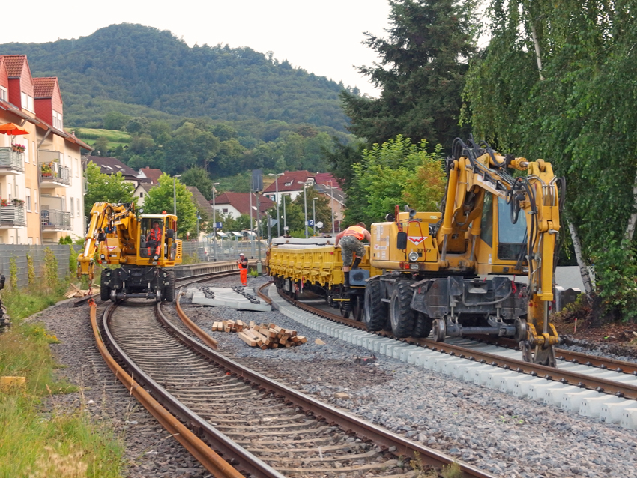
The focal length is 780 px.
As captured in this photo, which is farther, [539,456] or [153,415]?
[153,415]

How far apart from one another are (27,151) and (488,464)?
45.4m

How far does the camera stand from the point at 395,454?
6984mm

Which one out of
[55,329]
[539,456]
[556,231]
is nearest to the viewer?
[539,456]

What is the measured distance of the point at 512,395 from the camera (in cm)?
1005

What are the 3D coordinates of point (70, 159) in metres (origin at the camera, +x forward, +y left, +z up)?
(57.31, 18.20, 5.86)

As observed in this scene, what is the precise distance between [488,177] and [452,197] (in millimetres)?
1385

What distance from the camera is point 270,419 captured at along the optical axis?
28.5ft

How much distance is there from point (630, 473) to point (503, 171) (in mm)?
6645

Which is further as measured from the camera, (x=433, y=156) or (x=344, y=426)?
(x=433, y=156)

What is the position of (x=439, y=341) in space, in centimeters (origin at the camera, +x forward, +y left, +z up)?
(1424, -221, -187)

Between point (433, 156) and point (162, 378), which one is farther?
point (433, 156)

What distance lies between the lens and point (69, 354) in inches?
589

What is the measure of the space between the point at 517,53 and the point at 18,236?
3388 centimetres

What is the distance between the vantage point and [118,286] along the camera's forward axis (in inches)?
1083

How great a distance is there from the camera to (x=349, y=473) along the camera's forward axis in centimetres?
655

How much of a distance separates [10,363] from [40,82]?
47.9m

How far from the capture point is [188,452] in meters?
7.38

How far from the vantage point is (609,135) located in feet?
46.3

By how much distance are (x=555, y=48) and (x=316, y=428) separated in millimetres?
11412

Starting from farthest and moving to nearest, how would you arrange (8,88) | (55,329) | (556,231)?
(8,88), (55,329), (556,231)

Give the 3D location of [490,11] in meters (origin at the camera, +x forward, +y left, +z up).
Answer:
(17.66, -3.89, 5.15)

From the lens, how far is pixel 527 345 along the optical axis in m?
11.4
